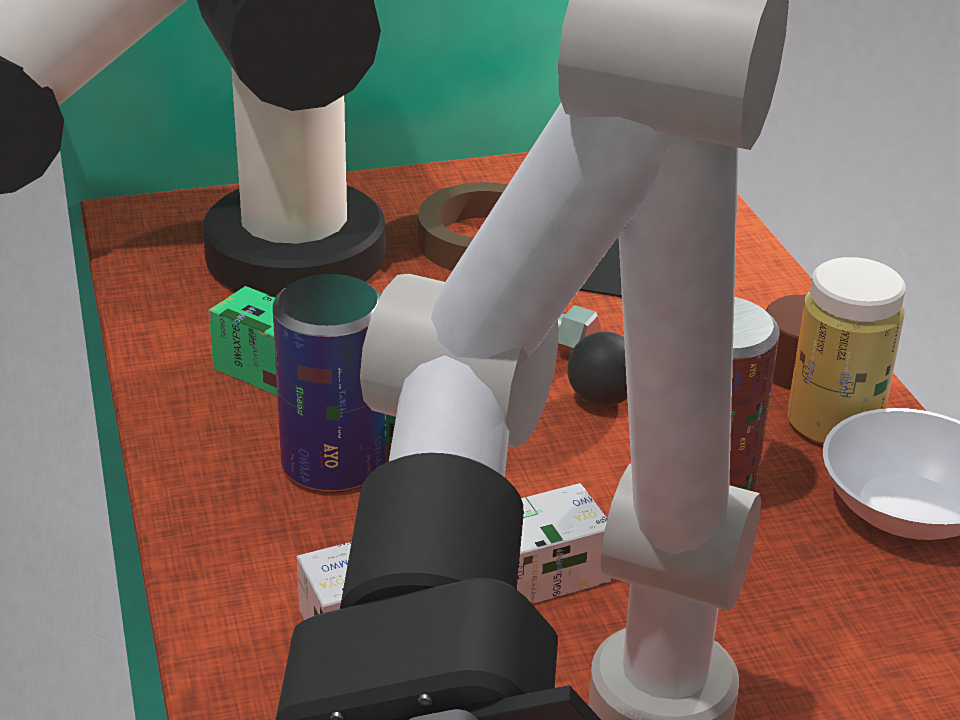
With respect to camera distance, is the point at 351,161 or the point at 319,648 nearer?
the point at 319,648

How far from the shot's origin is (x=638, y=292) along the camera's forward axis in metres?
0.63

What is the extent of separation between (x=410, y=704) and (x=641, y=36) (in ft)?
0.75

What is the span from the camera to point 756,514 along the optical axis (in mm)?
791

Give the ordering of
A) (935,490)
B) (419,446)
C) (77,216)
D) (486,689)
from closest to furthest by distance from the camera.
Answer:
1. (486,689)
2. (419,446)
3. (935,490)
4. (77,216)

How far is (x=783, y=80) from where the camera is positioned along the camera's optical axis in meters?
3.45

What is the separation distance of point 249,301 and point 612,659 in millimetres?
390

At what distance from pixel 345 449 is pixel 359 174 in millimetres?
427

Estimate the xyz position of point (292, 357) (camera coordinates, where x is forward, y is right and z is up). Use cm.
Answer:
(95.6, -10.9, 0.1)

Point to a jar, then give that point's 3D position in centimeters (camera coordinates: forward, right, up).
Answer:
[845, 344], at (101.1, 22.5, 1.0)

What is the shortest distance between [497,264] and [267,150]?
58.3cm

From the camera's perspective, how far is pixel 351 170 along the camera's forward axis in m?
1.36

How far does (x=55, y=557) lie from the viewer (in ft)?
7.02

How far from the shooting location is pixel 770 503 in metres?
1.01

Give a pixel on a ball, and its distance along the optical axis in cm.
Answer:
(599, 369), 106.1 cm

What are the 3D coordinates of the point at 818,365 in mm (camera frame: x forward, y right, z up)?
(1029, 212, -3)

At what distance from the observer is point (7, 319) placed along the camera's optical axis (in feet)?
8.57

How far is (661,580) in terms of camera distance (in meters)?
0.78

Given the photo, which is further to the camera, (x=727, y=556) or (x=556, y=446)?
(x=556, y=446)
